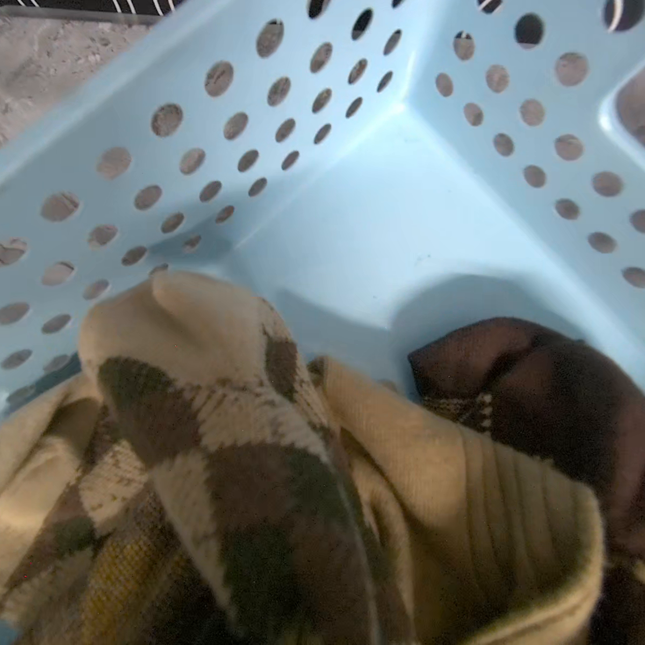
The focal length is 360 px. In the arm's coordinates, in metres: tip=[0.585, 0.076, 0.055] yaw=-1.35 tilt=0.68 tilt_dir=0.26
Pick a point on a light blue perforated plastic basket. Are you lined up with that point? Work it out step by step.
Light blue perforated plastic basket: pixel (344, 184)
Spot straight below the gripper: (298, 477)
Gap right in the picture: about 0.019 m
Gap up in the picture: about 0.104 m
Picture right, in the arm's axes = (cos(yaw), sin(yaw)) = (cos(-1.35), sin(-1.35)) = (0.219, -0.976)
Picture up, in the arm's axes = (-sin(yaw), cos(yaw)) = (0.976, 0.219)
Move = gap right * picture right + gap up * picture up = 0.019 * (0.219, -0.976) + 0.104 * (0.976, 0.219) = (0.106, 0.004) m
Target = tip + move = (0.585, 0.076) + (0.106, 0.004) = (0.691, 0.080) m
Distance to move = sqrt(0.106^2 + 0.004^2) = 0.106 m
Lined up (within 0.02 m)? 0.106 >= 0.02, so no
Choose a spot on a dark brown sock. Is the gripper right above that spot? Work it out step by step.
Dark brown sock: pixel (567, 402)
Spot straight below the gripper: (298, 477)
Gap right in the picture: about 0.072 m
Gap up in the picture: about 0.025 m
Picture right, in the arm's axes = (cos(yaw), sin(yaw)) = (cos(-1.35), sin(-1.35)) = (0.219, -0.976)
Picture up, in the arm's axes = (-sin(yaw), cos(yaw)) = (0.976, 0.219)
Move = gap right * picture right + gap up * picture up = 0.072 * (0.219, -0.976) + 0.025 * (0.976, 0.219) = (0.040, -0.065) m
Target = tip + move = (0.585, 0.076) + (0.040, -0.065) = (0.625, 0.011) m
Distance to move = sqrt(0.040^2 + (-0.065)^2) = 0.076 m
Lined up (within 0.02 m)? 0.076 >= 0.02, so no
